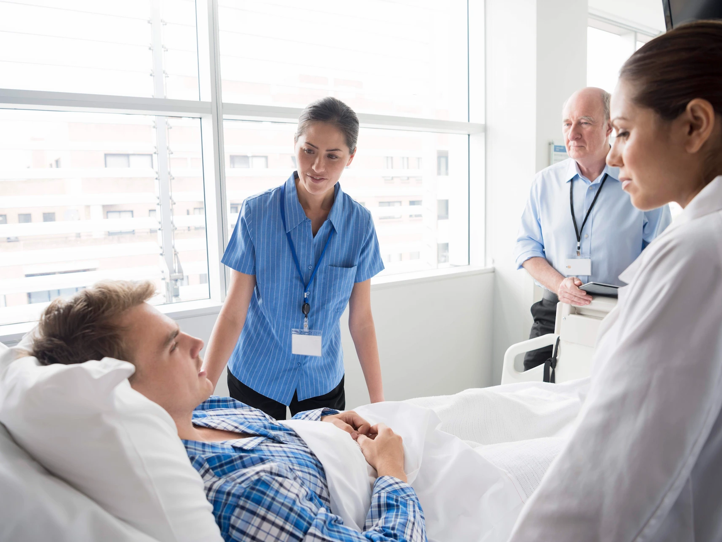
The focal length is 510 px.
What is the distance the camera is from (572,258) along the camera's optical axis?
98.0 inches

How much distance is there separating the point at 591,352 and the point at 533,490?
2.61 feet

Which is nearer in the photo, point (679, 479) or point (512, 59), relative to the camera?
point (679, 479)

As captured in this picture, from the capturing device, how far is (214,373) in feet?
5.54

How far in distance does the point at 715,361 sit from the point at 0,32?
265 centimetres

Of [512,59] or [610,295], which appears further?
[512,59]

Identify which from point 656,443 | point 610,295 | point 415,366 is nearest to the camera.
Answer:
point 656,443

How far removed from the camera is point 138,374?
105 cm

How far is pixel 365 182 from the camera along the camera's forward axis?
3.26 meters

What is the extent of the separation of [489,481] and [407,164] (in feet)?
8.31

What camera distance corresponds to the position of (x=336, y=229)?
1.86 metres

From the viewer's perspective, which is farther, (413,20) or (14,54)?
(413,20)

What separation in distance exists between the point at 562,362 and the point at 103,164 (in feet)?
7.17

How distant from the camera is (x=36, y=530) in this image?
0.66 m

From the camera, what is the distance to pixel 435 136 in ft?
11.9

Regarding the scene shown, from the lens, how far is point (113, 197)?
2.35 m

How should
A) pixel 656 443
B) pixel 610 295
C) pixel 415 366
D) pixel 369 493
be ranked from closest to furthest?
pixel 656 443
pixel 369 493
pixel 610 295
pixel 415 366

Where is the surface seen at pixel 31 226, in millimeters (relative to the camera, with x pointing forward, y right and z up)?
(2186, -1445, 196)

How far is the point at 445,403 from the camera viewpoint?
171 cm

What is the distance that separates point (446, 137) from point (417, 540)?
312 centimetres

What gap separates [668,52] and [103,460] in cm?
105

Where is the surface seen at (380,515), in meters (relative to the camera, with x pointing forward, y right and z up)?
(1.11, 0.04, -0.54)

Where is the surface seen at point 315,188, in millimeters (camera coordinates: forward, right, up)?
(1742, -158, 285)
